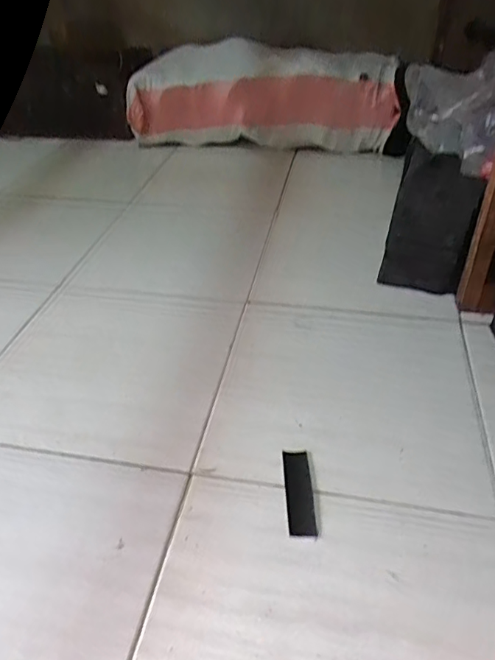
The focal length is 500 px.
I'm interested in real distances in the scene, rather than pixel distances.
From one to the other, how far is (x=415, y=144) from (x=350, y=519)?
2.638 feet

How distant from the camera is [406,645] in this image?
50.6 cm

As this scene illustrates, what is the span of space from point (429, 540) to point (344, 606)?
0.14m

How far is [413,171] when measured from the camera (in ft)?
2.83

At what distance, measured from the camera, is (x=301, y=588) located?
0.55 m

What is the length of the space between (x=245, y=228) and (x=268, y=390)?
1.884 feet

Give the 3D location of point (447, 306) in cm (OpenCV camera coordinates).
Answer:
(37.4, -4.3, 92.9)

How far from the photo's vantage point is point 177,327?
920 millimetres

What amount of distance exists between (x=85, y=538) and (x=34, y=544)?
0.06 metres

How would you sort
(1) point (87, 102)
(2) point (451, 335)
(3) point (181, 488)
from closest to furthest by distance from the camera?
(3) point (181, 488) → (2) point (451, 335) → (1) point (87, 102)

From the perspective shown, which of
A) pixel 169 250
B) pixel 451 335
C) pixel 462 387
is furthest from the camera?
pixel 169 250

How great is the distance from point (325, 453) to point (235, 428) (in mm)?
135

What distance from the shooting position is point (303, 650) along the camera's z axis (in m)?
0.50

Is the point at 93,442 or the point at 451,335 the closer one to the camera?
the point at 93,442

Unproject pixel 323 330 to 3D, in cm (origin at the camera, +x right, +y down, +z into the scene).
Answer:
(13.8, 0.1, 90.4)

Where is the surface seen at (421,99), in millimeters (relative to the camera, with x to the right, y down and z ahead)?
(355, -470, 1011)

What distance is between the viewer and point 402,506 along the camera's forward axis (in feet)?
2.06

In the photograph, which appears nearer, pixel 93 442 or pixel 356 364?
pixel 93 442

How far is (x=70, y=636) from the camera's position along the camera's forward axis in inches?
20.48

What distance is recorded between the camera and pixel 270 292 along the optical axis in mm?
973

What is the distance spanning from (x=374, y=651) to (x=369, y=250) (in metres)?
0.84

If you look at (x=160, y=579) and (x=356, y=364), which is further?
(x=356, y=364)

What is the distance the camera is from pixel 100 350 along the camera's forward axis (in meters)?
0.86
